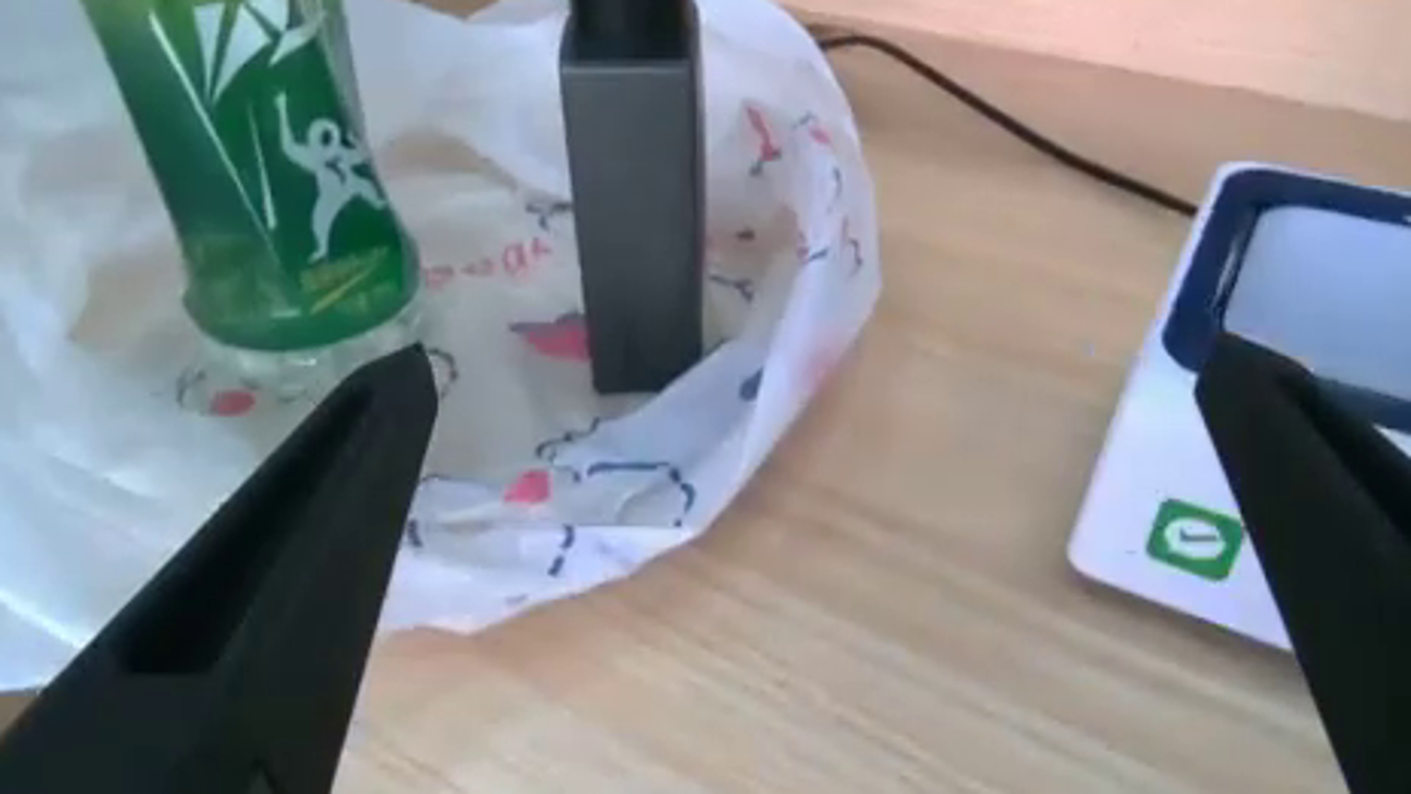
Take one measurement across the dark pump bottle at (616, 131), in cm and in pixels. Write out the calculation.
Physical size ≈ 3.5 cm
Edge pixels: (566, 134), (699, 128)
Size in pixels = √((699 − 566)² + (134 − 128)²) = 133 px
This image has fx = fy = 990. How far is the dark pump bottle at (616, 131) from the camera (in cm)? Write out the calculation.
Distance = focal length × physical size / size in pixels = 990 × 3.5 / 133 = 26.1 cm
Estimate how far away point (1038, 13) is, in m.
0.517
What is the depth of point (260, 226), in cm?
25.8
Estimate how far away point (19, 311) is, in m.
0.254
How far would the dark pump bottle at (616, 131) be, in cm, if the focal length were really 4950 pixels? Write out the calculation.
Distance = focal length × physical size / size in pixels = 4950 × 3.5 / 133 = 130.3 cm
